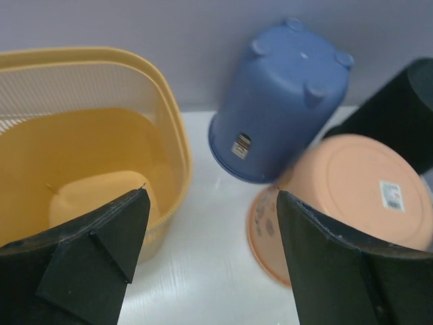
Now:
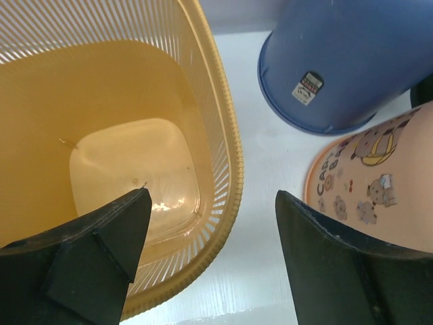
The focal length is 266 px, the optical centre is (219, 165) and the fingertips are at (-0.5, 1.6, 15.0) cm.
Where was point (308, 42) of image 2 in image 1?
[238, 115]
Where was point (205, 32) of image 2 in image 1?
[172, 99]
